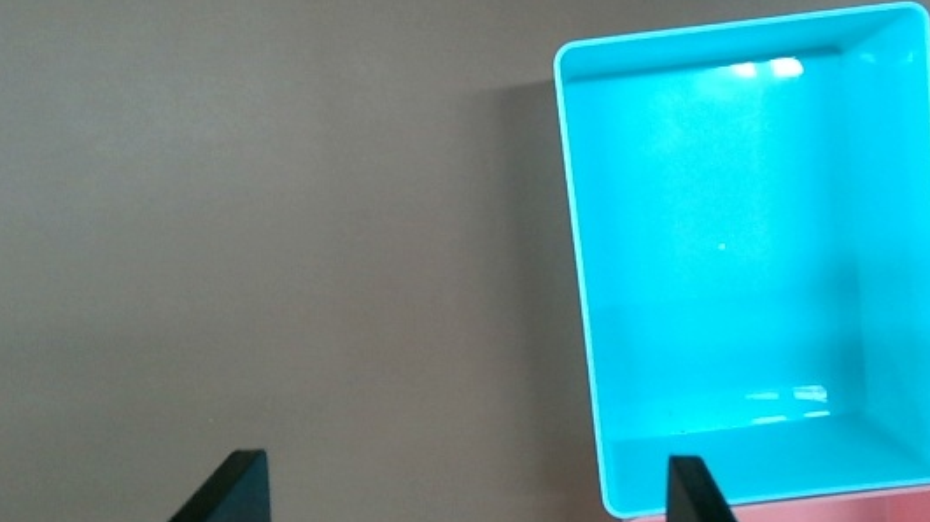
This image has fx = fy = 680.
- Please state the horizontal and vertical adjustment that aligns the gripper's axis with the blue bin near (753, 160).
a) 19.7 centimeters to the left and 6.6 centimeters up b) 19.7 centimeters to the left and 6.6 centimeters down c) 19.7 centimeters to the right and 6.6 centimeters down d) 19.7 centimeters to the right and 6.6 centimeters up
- d) 19.7 centimeters to the right and 6.6 centimeters up
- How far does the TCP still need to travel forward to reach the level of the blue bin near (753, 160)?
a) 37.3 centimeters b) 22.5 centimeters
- a) 37.3 centimeters
